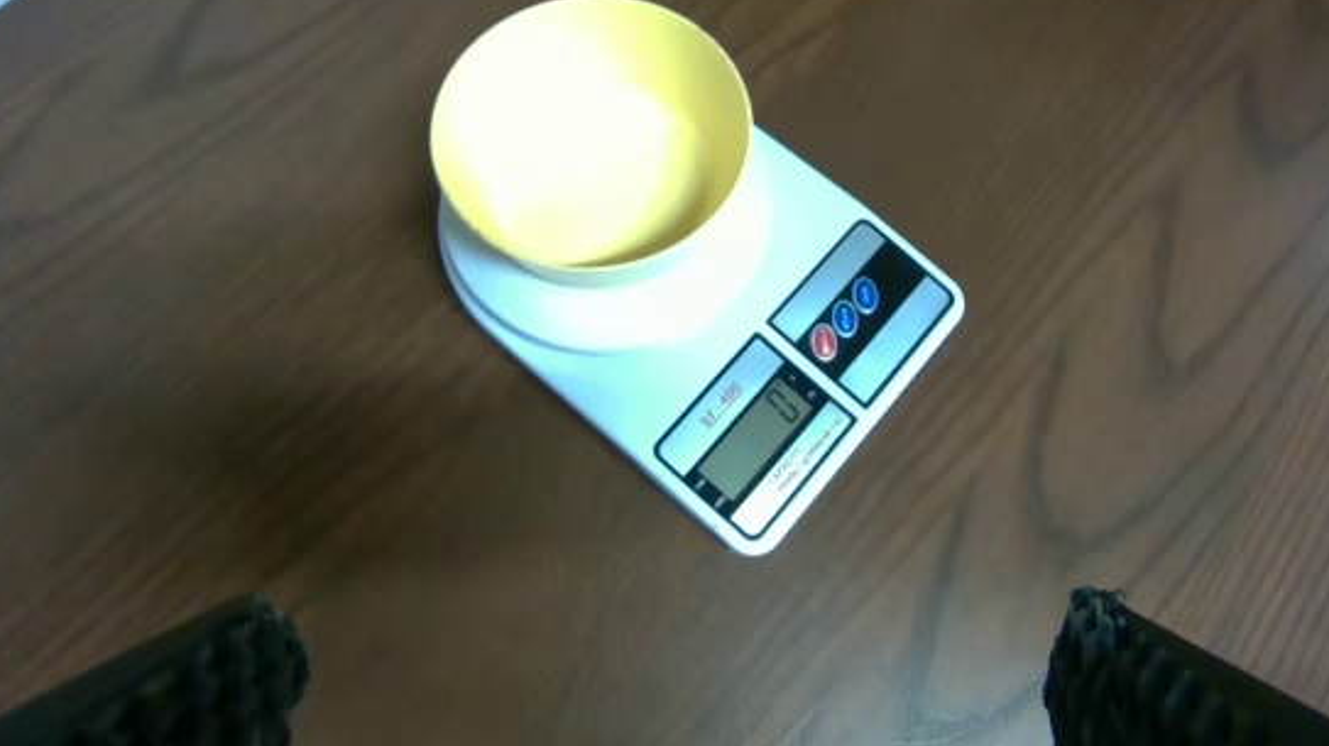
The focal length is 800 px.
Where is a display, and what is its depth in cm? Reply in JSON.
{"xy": [759, 436], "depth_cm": 32.2}
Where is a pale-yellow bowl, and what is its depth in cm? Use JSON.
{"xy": [591, 118], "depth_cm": 33.5}
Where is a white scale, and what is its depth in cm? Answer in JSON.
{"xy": [737, 363], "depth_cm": 32.9}
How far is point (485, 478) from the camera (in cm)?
33.3
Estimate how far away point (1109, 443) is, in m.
0.342
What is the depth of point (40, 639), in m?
0.309
